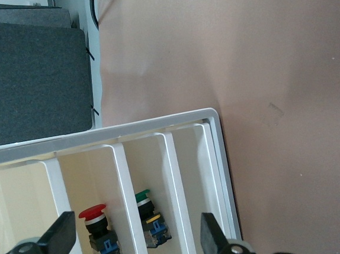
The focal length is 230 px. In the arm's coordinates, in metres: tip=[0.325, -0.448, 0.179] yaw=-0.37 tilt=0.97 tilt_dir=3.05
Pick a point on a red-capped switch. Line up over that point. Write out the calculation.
Red-capped switch: at (98, 229)
Where the gripper would land: (273, 161)
Error right in the picture ~ -0.133 m
Error up in the picture ~ -0.099 m
Picture right, in the arm's axes = (cos(yaw), sin(yaw)) = (cos(-0.37), sin(-0.37)) = (0.932, -0.362)
Picture up, in the arm's axes = (-sin(yaw), cos(yaw)) = (0.362, 0.932)
Move = error right * picture right + error up * picture up = -0.133 * (0.932, -0.362) + (-0.099) * (0.362, 0.932) = (-0.160, -0.044) m
Target = tip + move = (0.325, -0.448) + (-0.160, -0.044) = (0.165, -0.492) m
Distance to move = sqrt((-0.160)**2 + (-0.044)**2) = 0.166 m
Lined up before the move (within 0.02 m)? 0.166 >= 0.02, so no
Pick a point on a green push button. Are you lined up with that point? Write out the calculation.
Green push button: at (153, 224)
Where the gripper would land: (273, 161)
Error right in the picture ~ -0.100 m
Error up in the picture ~ -0.101 m
Picture right, in the arm's axes = (cos(yaw), sin(yaw)) = (cos(-0.37), sin(-0.37)) = (0.932, -0.362)
Picture up, in the arm's axes = (-sin(yaw), cos(yaw)) = (0.362, 0.932)
Move = error right * picture right + error up * picture up = -0.100 * (0.932, -0.362) + (-0.101) * (0.362, 0.932) = (-0.130, -0.058) m
Target = tip + move = (0.325, -0.448) + (-0.130, -0.058) = (0.195, -0.506) m
Distance to move = sqrt((-0.130)**2 + (-0.058)**2) = 0.142 m
Lined up (within 0.02 m)? 0.142 >= 0.02, so no
